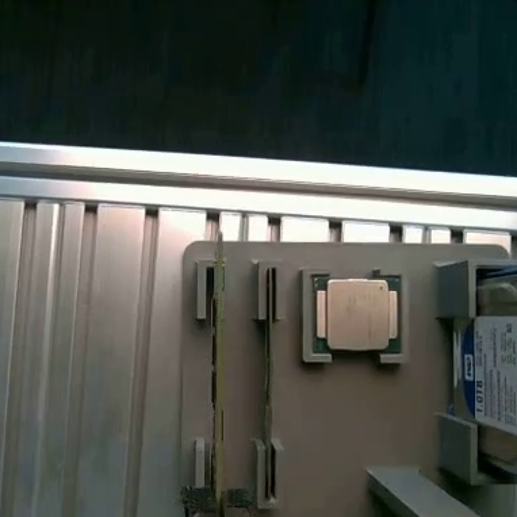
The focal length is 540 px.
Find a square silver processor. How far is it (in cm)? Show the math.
Location: (360, 325)
Opposite edges: (361, 279), (361, 349)
Size in pixels = 349 − 279 = 70 px
True size ≈ 4.3 cm
Distance = focal length × true size ÷ size in pixels = 540 × 4.3 ÷ 70 = 33.2 cm
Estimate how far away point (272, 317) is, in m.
0.32
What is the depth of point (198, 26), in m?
1.23
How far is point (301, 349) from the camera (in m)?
0.33
